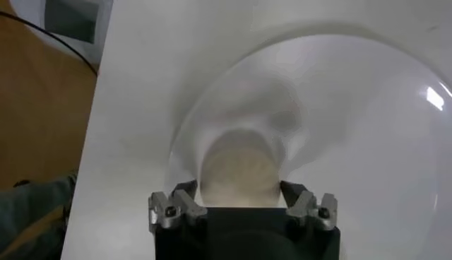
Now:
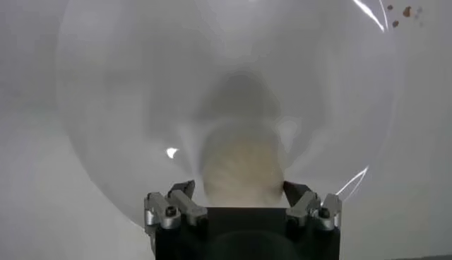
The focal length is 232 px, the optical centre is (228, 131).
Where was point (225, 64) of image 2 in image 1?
[312, 168]
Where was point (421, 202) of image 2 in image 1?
out of view
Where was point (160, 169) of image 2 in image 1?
hidden
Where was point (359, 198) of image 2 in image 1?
out of view
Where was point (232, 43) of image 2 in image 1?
[324, 152]
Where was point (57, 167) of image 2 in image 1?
[139, 217]
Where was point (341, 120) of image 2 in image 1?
[407, 246]
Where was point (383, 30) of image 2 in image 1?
out of view
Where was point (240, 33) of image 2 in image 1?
[334, 145]
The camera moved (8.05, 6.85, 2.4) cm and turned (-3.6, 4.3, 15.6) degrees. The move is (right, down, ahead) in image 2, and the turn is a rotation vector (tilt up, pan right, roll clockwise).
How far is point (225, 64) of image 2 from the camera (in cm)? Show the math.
Same point in image 1: (312, 168)
Lens distortion: small
Corrected for the turn = (312, 168) rotated by (3.6, -4.3, -15.6) degrees = (297, 132)
Disparity in x = 297 − 225 = 72 px
Pixels from centre = 297 − 228 = 69 px
Depth = (focal length × move right − pixels from centre × move ahead) ÷ disparity = (232 × 8.05 − 69 × 2.4) ÷ 72 = (1867.6 − 165.6) ÷ 72 = 1702 ÷ 72 = 23.6 cm
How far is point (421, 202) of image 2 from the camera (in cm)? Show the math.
Same point in image 1: out of view, so can't triangulate
Estimated depth ≈ 28.0 cm
